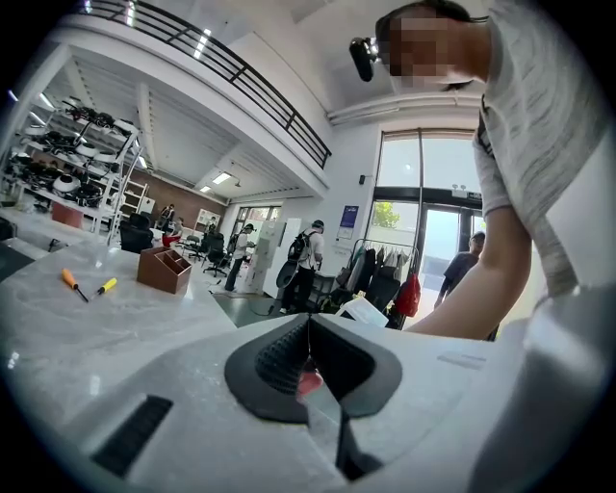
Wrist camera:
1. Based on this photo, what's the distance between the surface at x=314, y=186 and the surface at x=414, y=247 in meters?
2.29 metres
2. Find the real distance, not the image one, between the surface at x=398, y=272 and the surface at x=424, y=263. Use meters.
0.97 metres
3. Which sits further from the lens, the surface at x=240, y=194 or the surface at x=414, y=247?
the surface at x=240, y=194
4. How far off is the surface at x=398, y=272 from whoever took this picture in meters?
1.69 metres
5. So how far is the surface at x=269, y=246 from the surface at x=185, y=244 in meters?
3.18 metres
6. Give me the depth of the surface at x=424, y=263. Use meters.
2.12 metres
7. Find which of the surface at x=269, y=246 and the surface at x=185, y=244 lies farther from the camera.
the surface at x=185, y=244
